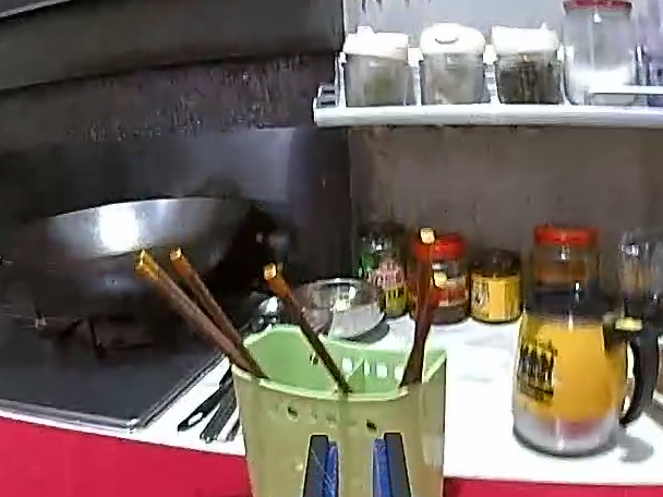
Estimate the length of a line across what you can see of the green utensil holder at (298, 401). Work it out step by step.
Physical size ≈ 13.9 cm
Edge pixels: (242, 430), (444, 436)
Apparent size = √((444 - 242)² + (436 - 430)²) = 202 px
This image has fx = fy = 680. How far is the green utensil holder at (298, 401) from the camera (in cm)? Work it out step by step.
Distance from the camera = focal length × physical size / apparent size = 680 × 13.9 / 202 = 46.8 cm
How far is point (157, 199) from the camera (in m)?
0.971
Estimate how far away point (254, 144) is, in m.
0.949
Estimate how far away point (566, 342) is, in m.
0.523
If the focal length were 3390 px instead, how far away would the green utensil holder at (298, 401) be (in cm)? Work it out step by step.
Distance from the camera = focal length × physical size / apparent size = 3390 × 13.9 / 202 = 233.3 cm
